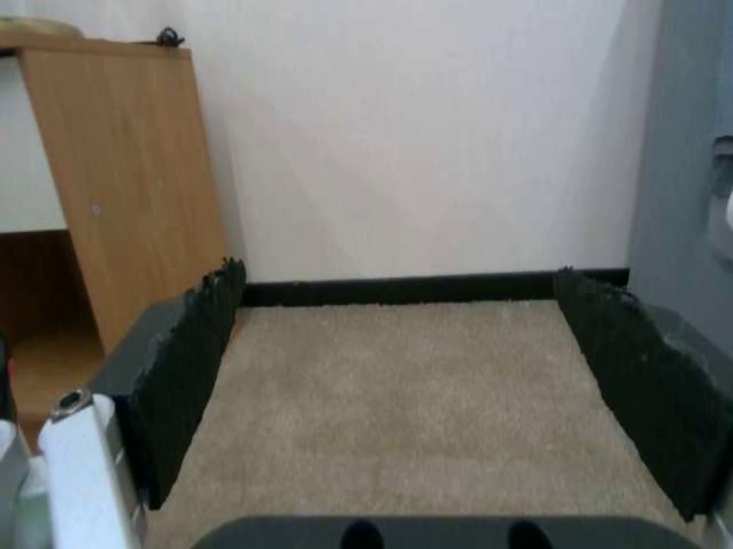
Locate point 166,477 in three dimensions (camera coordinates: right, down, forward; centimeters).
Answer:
(-4.2, 3.2, 7.7)

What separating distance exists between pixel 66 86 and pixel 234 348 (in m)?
0.44

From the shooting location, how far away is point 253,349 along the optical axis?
0.76 metres

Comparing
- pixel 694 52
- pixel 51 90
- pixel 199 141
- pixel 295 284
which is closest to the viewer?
pixel 51 90

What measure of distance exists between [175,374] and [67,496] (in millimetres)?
28

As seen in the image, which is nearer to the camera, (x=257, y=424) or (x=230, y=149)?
(x=257, y=424)

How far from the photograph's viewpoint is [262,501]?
486 millimetres

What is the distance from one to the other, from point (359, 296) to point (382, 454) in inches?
14.40

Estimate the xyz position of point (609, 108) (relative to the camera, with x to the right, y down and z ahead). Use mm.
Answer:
(449, -234, 687)

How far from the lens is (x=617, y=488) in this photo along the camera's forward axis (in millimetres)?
452

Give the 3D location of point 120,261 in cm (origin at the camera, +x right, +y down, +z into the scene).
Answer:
(-34.5, -1.6, 51.3)

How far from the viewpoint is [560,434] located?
0.52 m

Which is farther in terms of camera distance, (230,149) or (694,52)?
(230,149)

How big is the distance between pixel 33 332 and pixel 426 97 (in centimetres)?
86.3

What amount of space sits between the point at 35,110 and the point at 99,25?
1.581 ft

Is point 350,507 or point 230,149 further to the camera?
point 230,149

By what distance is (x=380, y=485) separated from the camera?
488 millimetres

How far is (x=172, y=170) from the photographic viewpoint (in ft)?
2.04

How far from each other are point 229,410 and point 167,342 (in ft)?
1.97

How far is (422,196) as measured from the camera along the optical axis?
0.78 metres

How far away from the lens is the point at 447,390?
620 mm

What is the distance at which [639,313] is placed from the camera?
0.293 ft

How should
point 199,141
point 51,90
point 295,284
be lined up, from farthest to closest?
point 295,284 → point 199,141 → point 51,90
